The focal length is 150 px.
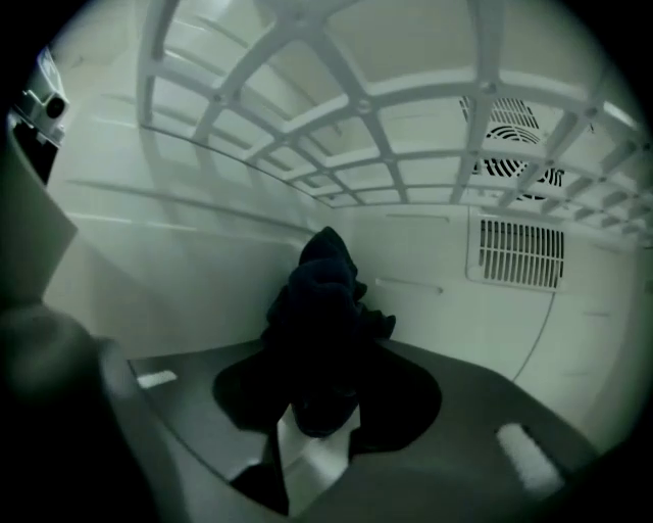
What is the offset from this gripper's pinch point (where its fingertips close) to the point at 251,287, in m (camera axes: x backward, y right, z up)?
(0.019, -0.042, 0.035)

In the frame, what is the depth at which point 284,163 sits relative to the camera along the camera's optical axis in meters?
0.094

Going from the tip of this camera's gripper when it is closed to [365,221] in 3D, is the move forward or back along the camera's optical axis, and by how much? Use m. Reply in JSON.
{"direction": "forward", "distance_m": 0.045}

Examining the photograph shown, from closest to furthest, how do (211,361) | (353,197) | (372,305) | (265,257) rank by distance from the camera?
(211,361)
(265,257)
(353,197)
(372,305)

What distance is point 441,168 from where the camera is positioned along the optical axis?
0.353 feet

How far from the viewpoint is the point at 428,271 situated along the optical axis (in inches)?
4.64

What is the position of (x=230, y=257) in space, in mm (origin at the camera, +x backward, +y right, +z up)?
(-75, -55, 0)

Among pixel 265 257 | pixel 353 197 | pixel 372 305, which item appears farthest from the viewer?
pixel 372 305

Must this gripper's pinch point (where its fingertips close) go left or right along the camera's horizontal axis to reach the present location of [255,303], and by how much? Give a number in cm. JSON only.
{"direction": "left", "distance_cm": 4.1}

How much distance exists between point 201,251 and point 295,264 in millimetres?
66

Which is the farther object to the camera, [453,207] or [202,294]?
[453,207]

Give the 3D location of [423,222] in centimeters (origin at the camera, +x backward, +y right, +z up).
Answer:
(-12.2, 8.3, 3.2)

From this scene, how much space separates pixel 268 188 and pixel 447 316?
166 mm

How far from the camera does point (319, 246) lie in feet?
0.314

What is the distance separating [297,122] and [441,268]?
0.138m

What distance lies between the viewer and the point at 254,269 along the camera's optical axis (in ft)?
0.290

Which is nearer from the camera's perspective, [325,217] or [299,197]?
[299,197]

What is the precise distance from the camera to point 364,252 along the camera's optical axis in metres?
0.150

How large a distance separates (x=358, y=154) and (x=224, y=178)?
0.070m

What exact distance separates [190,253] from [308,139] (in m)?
0.118

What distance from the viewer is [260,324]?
94 millimetres

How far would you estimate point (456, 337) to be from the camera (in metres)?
0.099

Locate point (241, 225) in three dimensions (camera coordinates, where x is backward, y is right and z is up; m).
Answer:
(-0.078, -0.050, 0.018)

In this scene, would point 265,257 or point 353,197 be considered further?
point 353,197

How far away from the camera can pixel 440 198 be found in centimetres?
9.0

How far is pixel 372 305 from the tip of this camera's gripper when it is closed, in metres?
0.059

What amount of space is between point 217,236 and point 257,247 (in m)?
0.025
